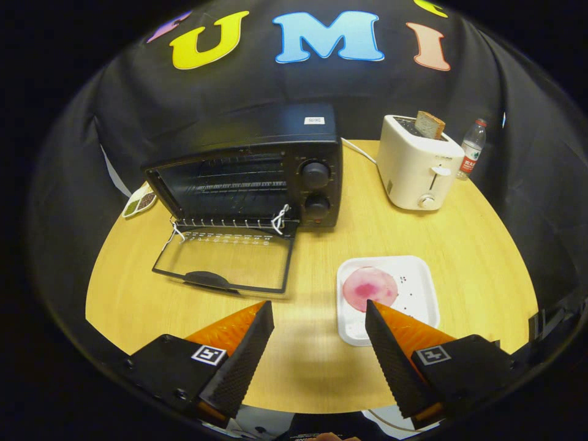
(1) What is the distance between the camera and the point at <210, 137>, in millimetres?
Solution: 274
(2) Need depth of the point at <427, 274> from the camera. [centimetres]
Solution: 25.1
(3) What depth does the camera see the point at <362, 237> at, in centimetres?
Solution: 34.0
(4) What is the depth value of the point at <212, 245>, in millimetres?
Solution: 372
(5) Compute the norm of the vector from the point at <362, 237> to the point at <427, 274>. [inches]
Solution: 5.5
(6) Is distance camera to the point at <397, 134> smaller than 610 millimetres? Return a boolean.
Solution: True
